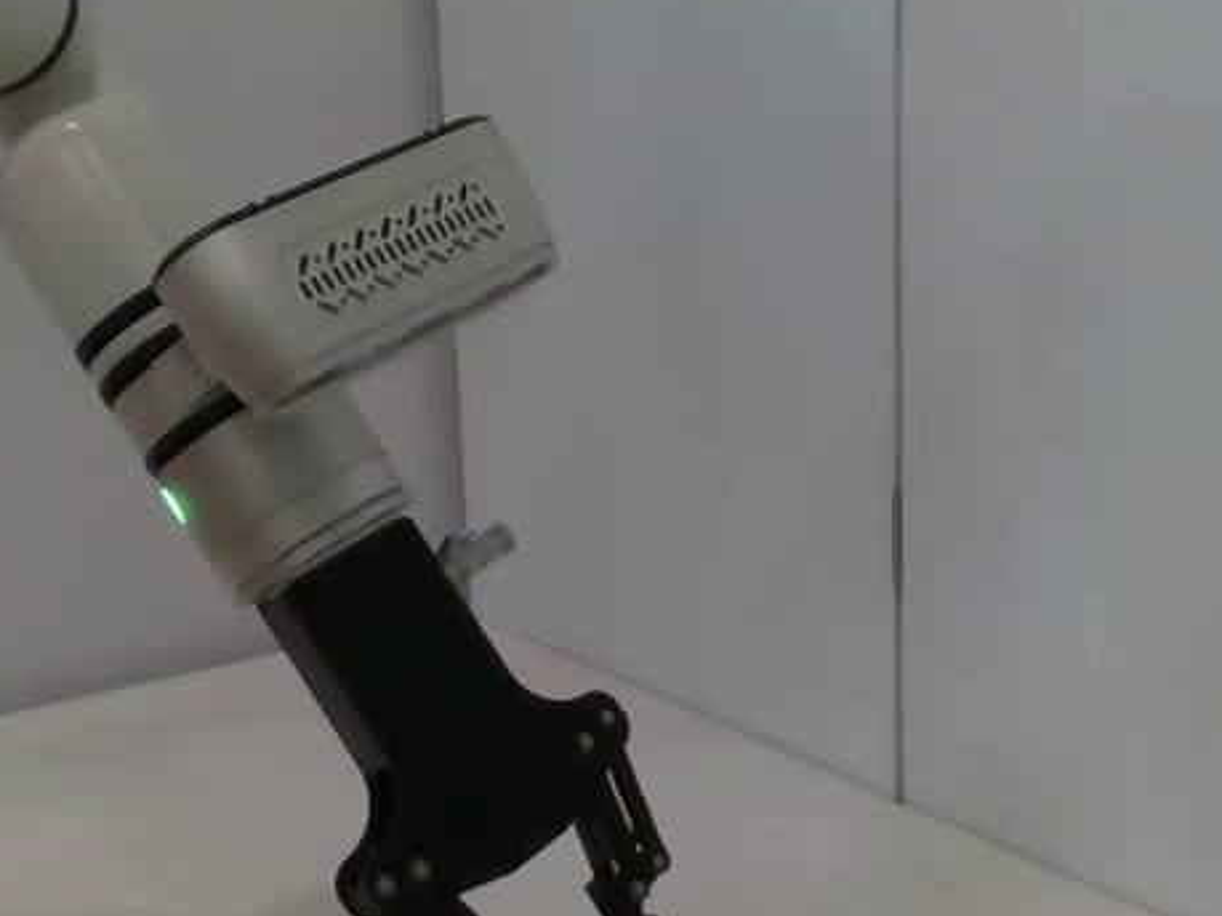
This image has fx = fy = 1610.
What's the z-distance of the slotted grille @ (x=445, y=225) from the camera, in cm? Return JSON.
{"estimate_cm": 43.0}
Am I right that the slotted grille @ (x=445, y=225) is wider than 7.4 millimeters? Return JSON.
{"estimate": true}
